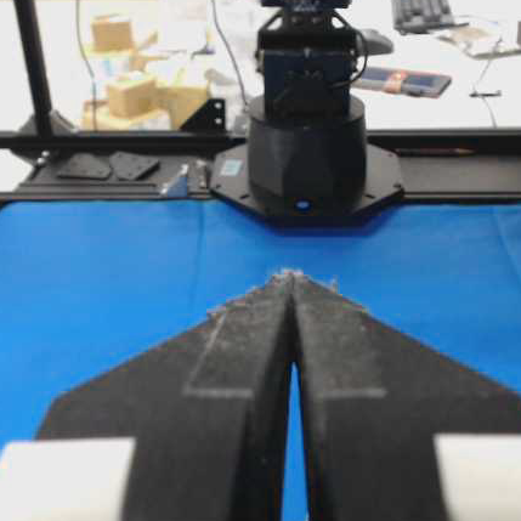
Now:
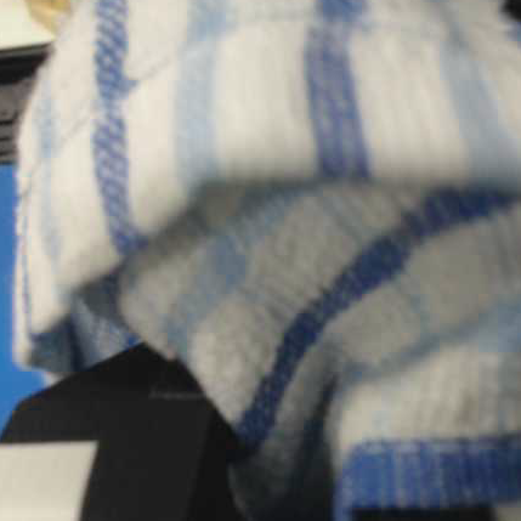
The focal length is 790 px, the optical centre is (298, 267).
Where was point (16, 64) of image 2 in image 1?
[111, 143]
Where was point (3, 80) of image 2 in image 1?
[100, 152]
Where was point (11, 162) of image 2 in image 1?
[105, 202]
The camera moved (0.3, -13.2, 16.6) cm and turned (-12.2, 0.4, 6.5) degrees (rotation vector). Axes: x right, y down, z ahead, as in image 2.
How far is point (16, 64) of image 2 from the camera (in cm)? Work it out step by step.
In image 1: (111, 143)
Lens distortion: small
Corrected for the turn = (111, 143) rotated by (12.2, -0.4, -6.5) degrees = (71, -14)
Disparity in y = -14 − 64 = -78 px
Pixels from centre = -14 − 267 = -281 px
Depth = (focal length × move down − pixels from centre × move ahead) ÷ disparity = (790 × (-13.2) − (-281) × 16.6) ÷ (-78) = (-10428 − (-4664.6)) ÷ (-78) = -5763.4 ÷ (-78) = 73.9 cm
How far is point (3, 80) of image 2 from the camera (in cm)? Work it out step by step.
In image 1: (100, 152)
Lens distortion: small
Corrected for the turn = (100, 152) rotated by (12.2, -0.4, -6.5) degrees = (61, -3)
Disparity in y = -3 − 80 = -83 px
Pixels from centre = -3 − 267 = -270 px
Depth = (focal length × move down − pixels from centre × move ahead) ÷ disparity = (790 × (-13.2) − (-270) × 16.6) ÷ (-83) = (-10428 − (-4482)) ÷ (-83) = -5946 ÷ (-83) = 71.6 cm
